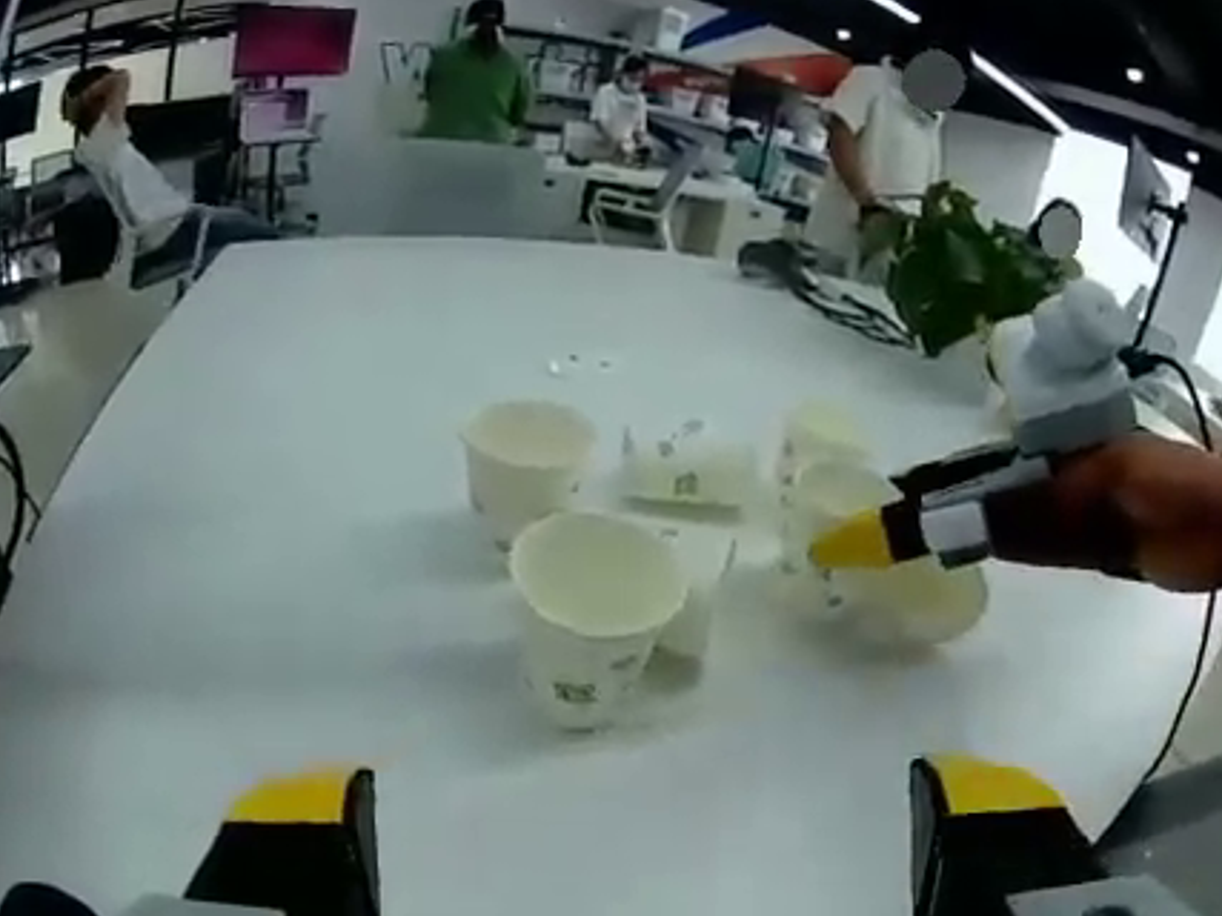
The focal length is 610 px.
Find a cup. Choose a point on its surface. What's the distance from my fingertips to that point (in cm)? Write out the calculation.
Where the fingertips would meet: at (628, 728), depth ≈ 12.4 cm
Cup: at (602, 579), depth ≈ 25.4 cm
Forward = object depth - fingertip depth = 25.4 - 12.4 = 13.0 cm
Right of the fingertips ≈ -1.3 cm
Down from the fingertips ≈ -1.5 cm
Distance = √(forward² + right² + down²) = √(13.0² + (-1.3)² + (-1.5)²) = 13.2 cm
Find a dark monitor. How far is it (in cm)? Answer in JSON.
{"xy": [284, 41], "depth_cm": 168.6}
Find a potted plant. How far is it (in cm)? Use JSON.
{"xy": [963, 276], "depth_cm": 70.0}
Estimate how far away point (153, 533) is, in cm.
29.6
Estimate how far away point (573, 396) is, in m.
0.554
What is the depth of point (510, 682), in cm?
28.6
